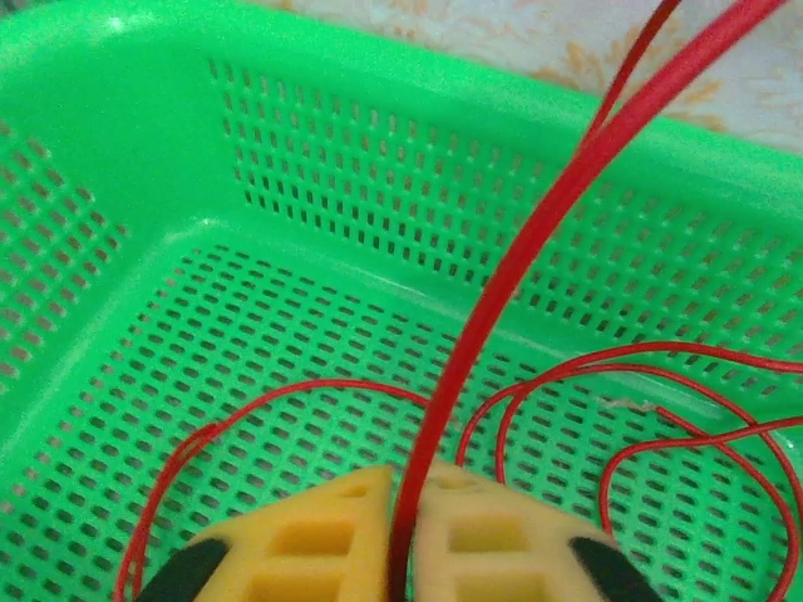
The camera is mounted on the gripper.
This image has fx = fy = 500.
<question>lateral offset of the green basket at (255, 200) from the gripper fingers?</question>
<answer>2.7 in to the left</answer>
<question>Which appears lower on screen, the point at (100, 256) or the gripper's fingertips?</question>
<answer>The gripper's fingertips</answer>
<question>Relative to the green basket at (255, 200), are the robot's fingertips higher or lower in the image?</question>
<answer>Lower</answer>
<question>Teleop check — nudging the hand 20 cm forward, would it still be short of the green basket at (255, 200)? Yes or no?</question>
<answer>No</answer>
